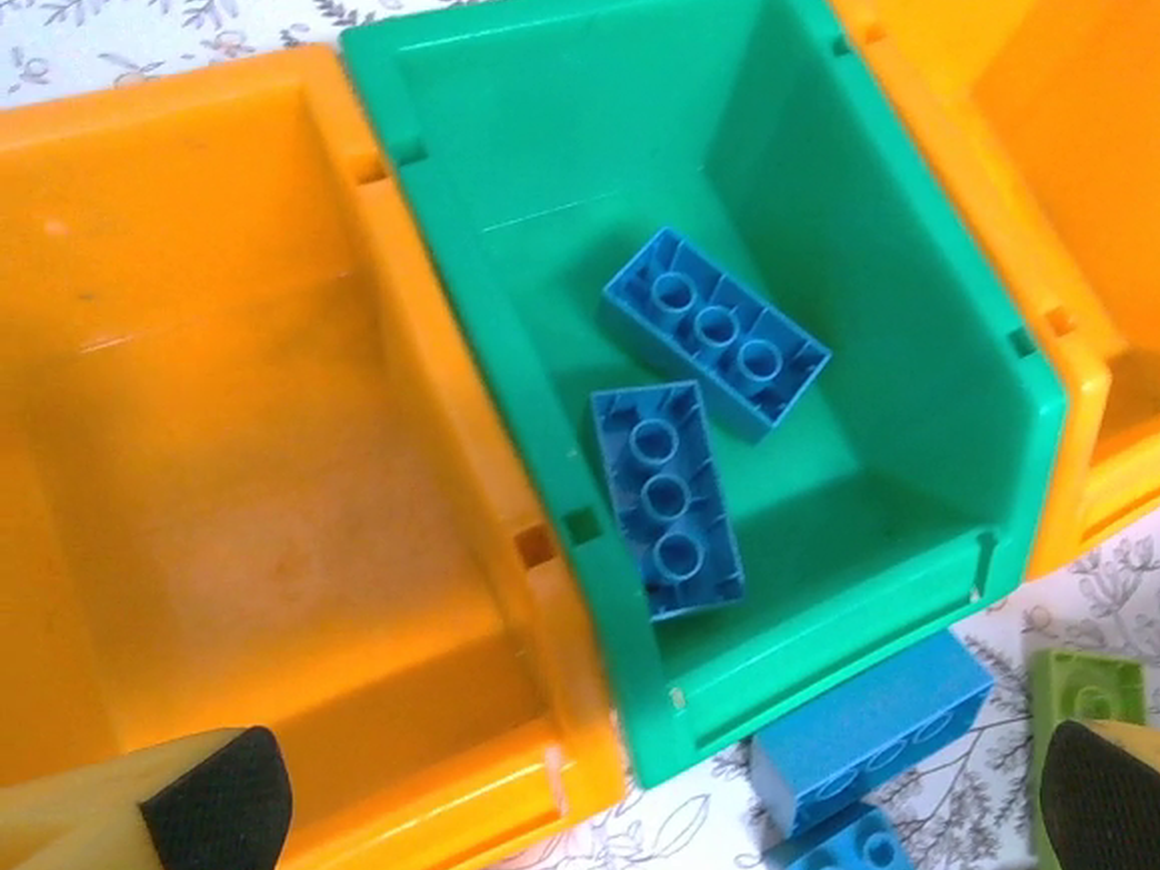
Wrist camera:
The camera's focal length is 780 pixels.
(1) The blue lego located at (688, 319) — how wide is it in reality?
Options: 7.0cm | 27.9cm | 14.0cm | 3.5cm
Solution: 3.5cm
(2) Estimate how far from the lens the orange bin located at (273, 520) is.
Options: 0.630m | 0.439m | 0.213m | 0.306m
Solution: 0.213m
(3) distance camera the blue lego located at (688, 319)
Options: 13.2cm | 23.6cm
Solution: 23.6cm
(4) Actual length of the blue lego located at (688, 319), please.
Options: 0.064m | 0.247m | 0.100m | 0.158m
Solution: 0.064m
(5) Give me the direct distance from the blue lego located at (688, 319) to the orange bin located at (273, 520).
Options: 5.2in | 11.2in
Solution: 5.2in
